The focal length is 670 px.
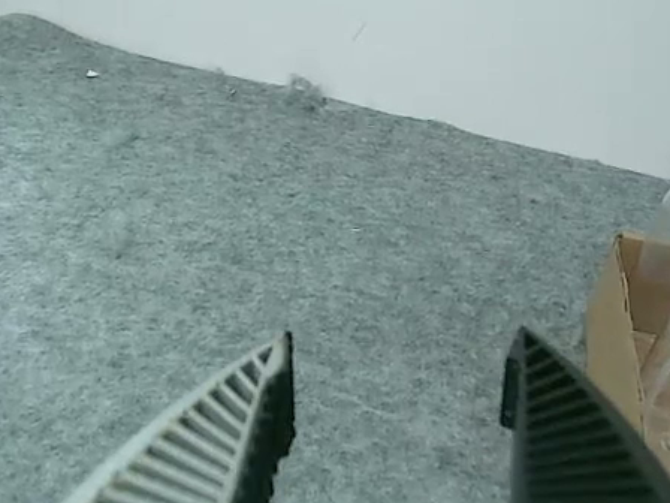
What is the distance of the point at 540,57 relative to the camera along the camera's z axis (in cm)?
52.3

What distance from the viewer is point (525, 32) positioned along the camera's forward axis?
0.518m

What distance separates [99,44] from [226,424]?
63.8cm

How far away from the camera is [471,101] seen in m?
0.564

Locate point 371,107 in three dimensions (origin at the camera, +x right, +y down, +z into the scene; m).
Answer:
(0.033, -0.130, 0.604)

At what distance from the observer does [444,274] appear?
394mm

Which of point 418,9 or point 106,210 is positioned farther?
point 418,9

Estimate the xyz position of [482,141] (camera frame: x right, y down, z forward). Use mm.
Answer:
(121, -90, 547)

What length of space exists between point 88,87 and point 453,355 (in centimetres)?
39.8

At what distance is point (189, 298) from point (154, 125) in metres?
0.211

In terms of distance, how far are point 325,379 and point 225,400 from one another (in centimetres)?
21.1

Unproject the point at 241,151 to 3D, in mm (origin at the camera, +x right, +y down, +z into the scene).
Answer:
(-69, -74, 504)

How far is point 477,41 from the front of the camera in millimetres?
537

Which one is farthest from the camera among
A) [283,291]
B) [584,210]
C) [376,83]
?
[376,83]

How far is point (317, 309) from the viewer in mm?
361

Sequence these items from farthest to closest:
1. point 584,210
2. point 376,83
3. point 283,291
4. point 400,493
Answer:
point 376,83, point 584,210, point 283,291, point 400,493

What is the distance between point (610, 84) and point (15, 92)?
471 millimetres

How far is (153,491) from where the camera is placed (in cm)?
8.9

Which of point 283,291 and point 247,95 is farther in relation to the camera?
point 247,95

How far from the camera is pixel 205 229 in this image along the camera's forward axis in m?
0.418

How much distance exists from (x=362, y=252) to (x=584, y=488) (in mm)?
325

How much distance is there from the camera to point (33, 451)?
281 millimetres

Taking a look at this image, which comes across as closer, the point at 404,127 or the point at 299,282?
the point at 299,282
